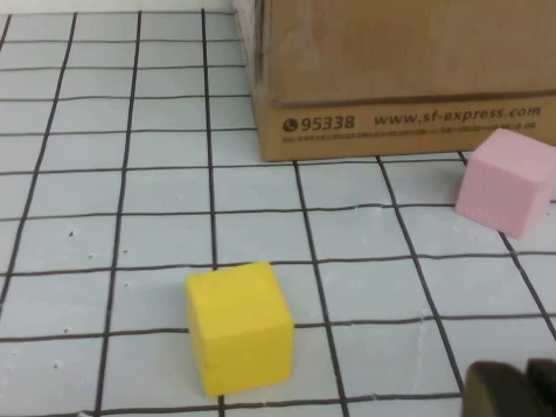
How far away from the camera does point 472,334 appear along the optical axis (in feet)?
1.026

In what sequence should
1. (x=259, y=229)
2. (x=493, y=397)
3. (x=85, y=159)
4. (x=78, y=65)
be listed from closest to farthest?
1. (x=493, y=397)
2. (x=259, y=229)
3. (x=85, y=159)
4. (x=78, y=65)

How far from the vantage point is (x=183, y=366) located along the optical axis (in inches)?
11.50

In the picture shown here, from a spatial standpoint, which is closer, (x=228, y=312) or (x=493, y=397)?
(x=493, y=397)

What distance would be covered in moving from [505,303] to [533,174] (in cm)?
6.4

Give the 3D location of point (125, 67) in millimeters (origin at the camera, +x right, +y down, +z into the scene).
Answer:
(-107, -99, 494)

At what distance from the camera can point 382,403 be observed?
0.925ft

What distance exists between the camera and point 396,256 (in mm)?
350

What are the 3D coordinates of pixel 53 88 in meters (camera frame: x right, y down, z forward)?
(-0.149, -0.080, 0.467)

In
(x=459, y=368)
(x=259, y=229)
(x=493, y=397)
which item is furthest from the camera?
(x=259, y=229)

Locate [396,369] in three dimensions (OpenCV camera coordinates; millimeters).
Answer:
(49, 67, 295)

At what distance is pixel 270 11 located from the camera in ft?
1.115

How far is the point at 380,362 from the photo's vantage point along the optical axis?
0.977ft

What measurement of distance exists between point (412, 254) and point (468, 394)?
244 mm

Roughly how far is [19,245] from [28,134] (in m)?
0.102

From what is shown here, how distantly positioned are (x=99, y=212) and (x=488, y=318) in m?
0.200

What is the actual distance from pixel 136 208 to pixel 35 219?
52 millimetres

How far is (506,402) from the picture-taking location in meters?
0.096

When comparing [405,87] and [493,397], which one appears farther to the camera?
[405,87]

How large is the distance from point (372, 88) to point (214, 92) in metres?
0.130

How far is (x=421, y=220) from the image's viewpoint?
37.3 centimetres

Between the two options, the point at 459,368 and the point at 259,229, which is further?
the point at 259,229

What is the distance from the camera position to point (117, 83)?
475mm
